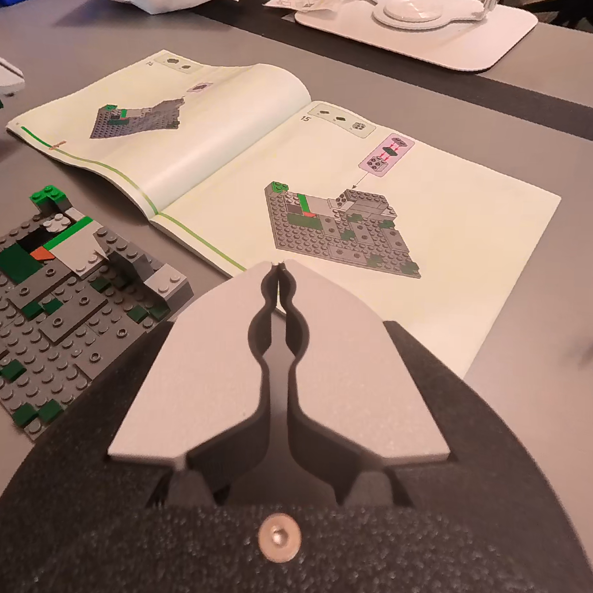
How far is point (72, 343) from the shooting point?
0.573 feet

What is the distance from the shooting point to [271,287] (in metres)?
0.115

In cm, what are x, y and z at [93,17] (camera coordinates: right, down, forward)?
(-25.1, -34.2, 41.8)

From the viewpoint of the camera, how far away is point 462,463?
6.5 cm

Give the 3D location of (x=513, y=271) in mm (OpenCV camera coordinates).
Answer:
(119, -14, 204)

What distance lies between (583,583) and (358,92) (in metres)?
0.343

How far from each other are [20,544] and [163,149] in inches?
9.20

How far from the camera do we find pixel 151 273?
0.181 meters

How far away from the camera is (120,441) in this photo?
6.5cm

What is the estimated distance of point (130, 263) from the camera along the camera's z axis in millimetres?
168

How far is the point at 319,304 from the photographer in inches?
4.07

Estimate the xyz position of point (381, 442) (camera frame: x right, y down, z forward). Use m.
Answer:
(0.015, 0.027, 0.068)

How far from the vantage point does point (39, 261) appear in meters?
0.202

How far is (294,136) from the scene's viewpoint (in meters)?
0.272
